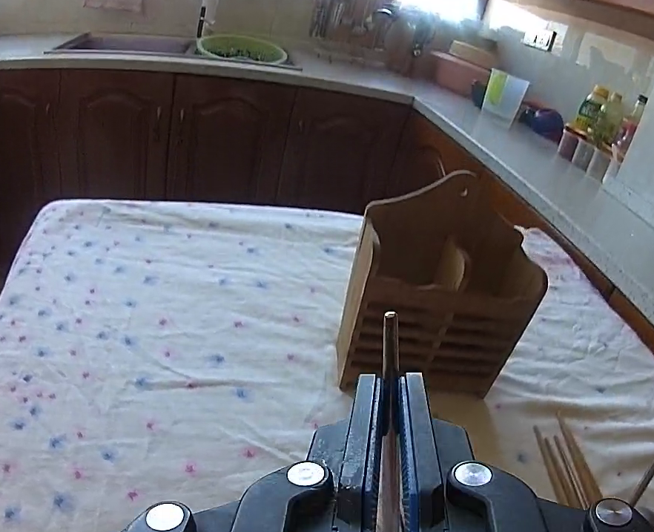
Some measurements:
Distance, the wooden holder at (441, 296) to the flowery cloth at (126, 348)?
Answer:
0.267 m
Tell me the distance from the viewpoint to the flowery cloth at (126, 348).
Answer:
0.367 m
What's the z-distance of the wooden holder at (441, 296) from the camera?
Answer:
0.333 m
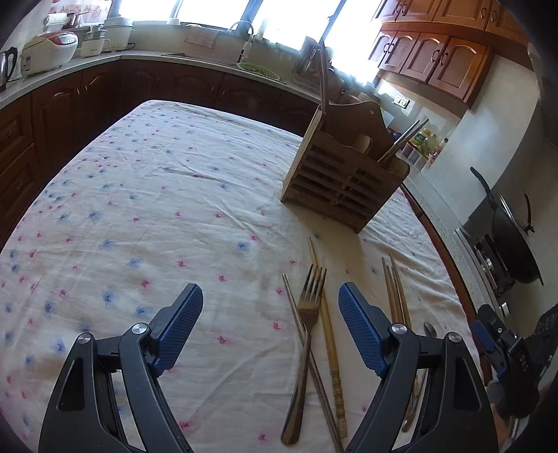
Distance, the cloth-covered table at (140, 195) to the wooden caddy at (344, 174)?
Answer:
0.256 m
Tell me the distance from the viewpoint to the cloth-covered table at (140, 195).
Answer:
0.214 m
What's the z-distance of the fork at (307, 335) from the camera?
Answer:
0.179 m
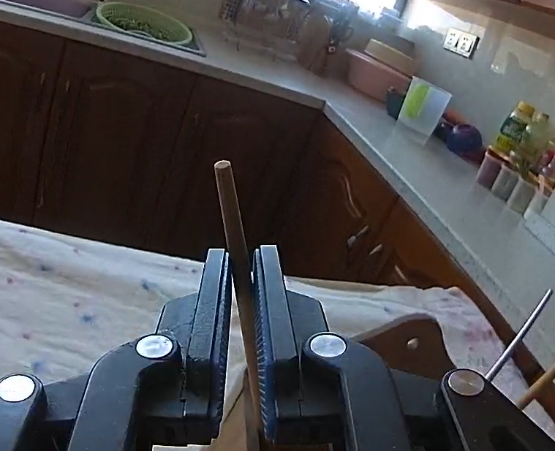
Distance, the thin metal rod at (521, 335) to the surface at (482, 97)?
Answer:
1.343 m
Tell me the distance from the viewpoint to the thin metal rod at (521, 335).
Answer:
0.235 m
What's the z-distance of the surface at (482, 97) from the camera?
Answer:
1.364 m
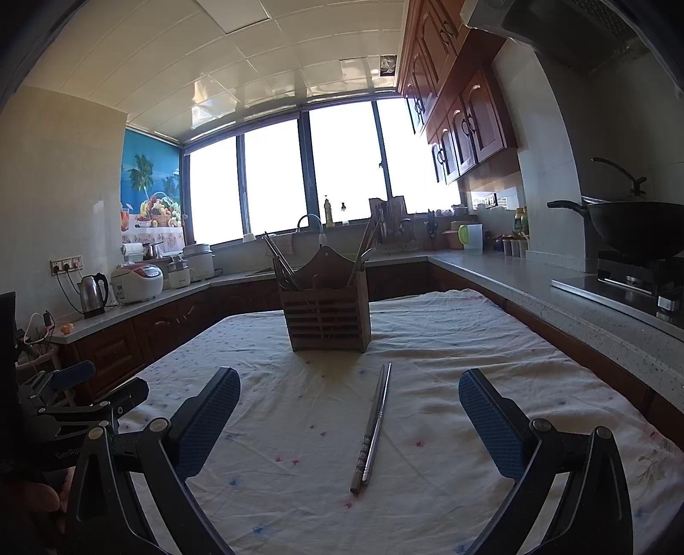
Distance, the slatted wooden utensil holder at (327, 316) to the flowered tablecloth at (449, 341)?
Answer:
0.216 m
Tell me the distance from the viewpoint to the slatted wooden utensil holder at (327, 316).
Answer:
0.451 m
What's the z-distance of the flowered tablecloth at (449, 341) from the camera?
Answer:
0.426 m
